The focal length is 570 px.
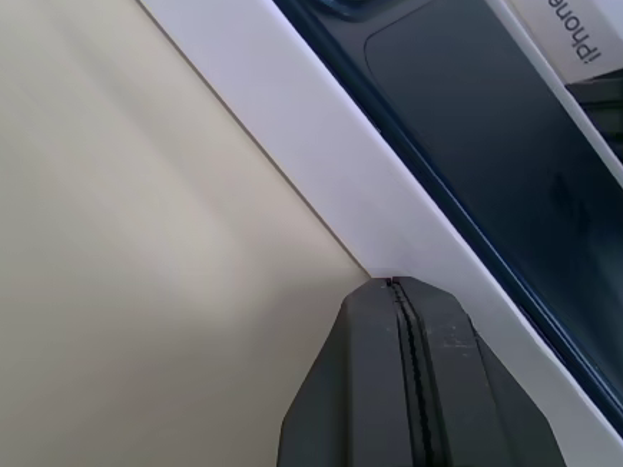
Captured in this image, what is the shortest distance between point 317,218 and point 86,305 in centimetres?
4.3

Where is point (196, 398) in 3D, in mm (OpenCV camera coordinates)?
(-16, 23, 79)

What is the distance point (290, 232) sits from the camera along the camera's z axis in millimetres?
101

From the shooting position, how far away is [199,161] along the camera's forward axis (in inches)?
3.81

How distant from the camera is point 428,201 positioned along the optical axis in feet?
0.297

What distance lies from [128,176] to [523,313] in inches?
2.66

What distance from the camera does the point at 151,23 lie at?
0.102 metres

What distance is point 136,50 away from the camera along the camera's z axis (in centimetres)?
9.8

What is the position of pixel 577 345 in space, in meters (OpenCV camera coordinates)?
(0.045, 0.019, 0.093)

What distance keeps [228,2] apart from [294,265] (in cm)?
4.5

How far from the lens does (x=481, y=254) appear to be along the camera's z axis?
0.301ft

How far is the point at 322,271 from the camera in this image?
10.1 centimetres

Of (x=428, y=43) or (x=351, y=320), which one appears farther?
(x=428, y=43)

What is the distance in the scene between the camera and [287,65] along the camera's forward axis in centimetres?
9.3

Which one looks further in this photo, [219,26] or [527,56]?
[527,56]

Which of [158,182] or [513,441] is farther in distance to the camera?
[158,182]

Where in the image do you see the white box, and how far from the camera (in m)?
(314, 174), 0.099 m

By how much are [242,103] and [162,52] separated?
0.017 m
